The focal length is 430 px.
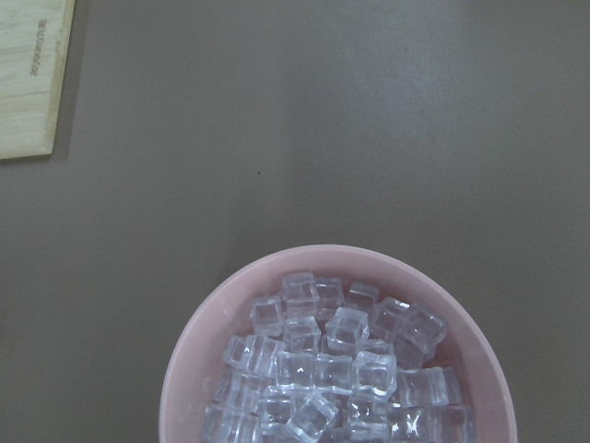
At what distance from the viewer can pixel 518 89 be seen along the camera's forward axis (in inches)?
13.99

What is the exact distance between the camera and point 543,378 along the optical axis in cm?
30.5

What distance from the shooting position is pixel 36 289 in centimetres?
41.5

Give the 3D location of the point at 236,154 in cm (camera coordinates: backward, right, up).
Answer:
(-40.0, -5.6, 6.2)

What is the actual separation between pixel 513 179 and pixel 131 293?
13.52 inches

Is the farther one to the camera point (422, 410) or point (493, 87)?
point (493, 87)

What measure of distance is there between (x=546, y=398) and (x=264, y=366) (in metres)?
0.202

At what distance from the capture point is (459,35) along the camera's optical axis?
14.88 inches

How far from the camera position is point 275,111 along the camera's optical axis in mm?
401

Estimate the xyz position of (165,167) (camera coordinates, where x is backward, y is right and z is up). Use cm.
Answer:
(-41.4, -12.7, 5.1)

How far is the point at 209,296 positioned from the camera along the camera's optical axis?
0.887 feet

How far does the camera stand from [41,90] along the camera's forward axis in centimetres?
45.2

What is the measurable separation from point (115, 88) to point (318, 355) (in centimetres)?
35.0

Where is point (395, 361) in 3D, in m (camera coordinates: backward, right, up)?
(-0.271, 0.064, -0.090)

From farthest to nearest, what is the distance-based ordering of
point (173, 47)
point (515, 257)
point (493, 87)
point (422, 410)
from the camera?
point (173, 47) > point (493, 87) > point (515, 257) > point (422, 410)

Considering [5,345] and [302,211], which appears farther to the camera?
[5,345]

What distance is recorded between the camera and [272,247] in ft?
1.219

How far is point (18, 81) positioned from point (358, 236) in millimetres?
404

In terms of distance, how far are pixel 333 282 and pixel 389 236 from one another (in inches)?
3.11

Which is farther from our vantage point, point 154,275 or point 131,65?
point 131,65

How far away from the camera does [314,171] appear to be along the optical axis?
379 millimetres

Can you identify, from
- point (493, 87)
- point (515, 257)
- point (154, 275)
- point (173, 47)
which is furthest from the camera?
point (173, 47)

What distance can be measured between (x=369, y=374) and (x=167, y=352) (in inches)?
7.45
